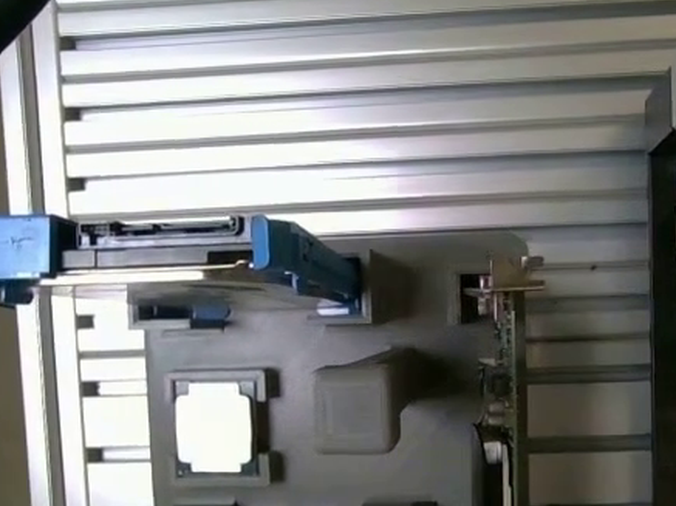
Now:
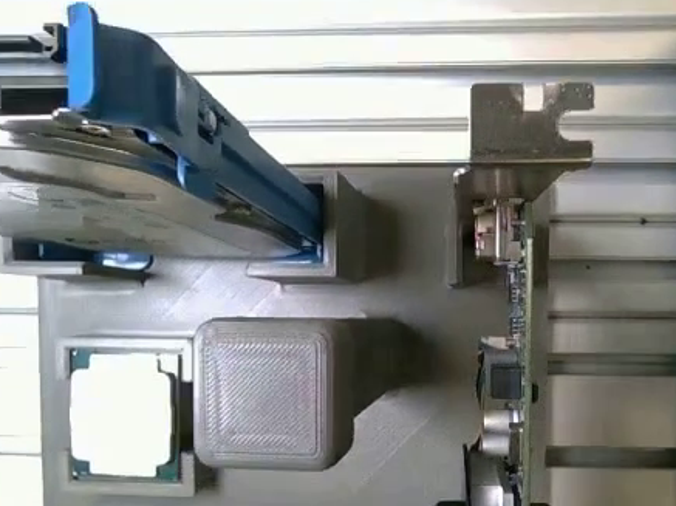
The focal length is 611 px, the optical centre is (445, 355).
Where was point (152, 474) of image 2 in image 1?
[237, 470]
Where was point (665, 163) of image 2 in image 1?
[607, 223]
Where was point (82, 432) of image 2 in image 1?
[185, 441]
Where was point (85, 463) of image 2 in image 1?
[188, 464]
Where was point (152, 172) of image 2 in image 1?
[274, 282]
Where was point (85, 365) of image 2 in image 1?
[186, 392]
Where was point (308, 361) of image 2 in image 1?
[376, 391]
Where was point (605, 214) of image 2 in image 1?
[565, 263]
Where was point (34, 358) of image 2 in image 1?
[141, 387]
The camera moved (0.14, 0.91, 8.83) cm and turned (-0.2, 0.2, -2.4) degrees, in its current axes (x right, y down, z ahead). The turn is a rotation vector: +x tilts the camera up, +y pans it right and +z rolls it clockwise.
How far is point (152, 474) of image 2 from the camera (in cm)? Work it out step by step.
Same point in image 1: (237, 470)
Lens distortion: small
Without the rotation = (237, 470) rotated by (0.2, -0.2, 2.4) degrees = (230, 459)
Parallax in x = 230 − 152 = 78 px
Pixels from centre = 230 − 445 = -215 px
Depth = (focal length × move right − pixels from centre × move ahead) ÷ parallax = (611 × 0.14 − (-215) × 8.83) ÷ 78 = (85.54 − (-1898.45)) ÷ 78 = 1983.99 ÷ 78 = 25.4 cm
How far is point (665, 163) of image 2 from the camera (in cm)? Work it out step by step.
Same point in image 1: (607, 223)
Lens distortion: small
Without the rotation = (607, 223) rotated by (0.2, -0.2, 2.4) degrees = (610, 228)
Parallax in y = 228 − 163 = 65 px
Pixels from centre = 228 − 355 = -127 px
Depth = (focal length × move down − pixels from centre × move ahead) ÷ parallax = (611 × 0.91 − (-127) × 8.83) ÷ 65 = (556.01 − (-1121.41)) ÷ 65 = 1677.42 ÷ 65 = 25.8 cm
